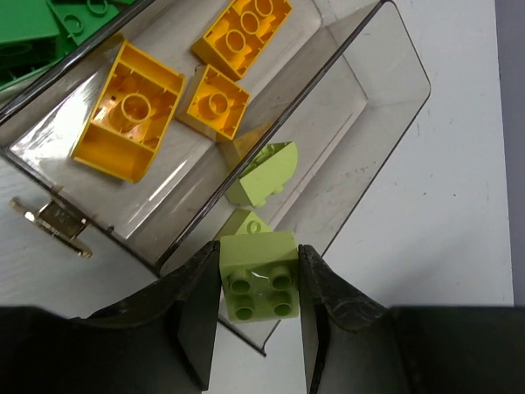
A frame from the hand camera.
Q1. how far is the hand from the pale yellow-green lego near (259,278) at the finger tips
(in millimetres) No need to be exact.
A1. The pale yellow-green lego near (259,278) is 15 mm away.

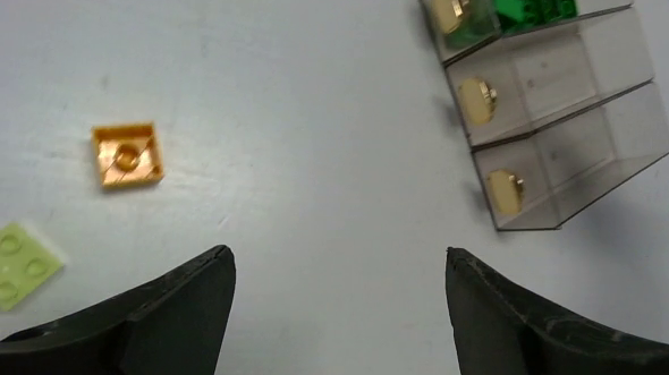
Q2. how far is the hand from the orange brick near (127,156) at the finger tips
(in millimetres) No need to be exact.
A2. The orange brick near (127,156) is 161 mm away.

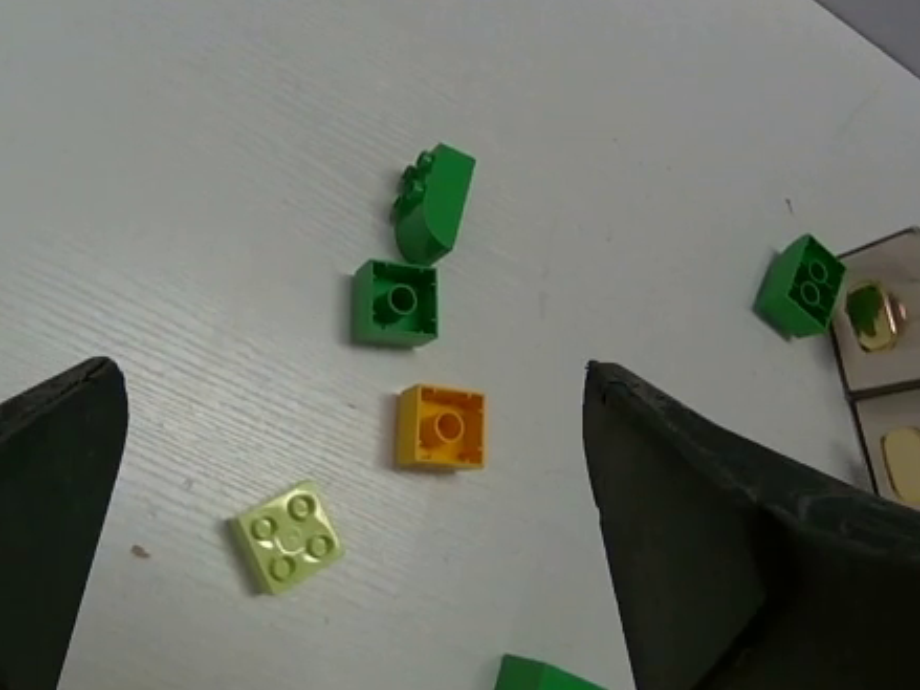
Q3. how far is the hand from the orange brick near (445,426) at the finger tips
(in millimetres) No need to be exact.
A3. The orange brick near (445,426) is 207 mm away.

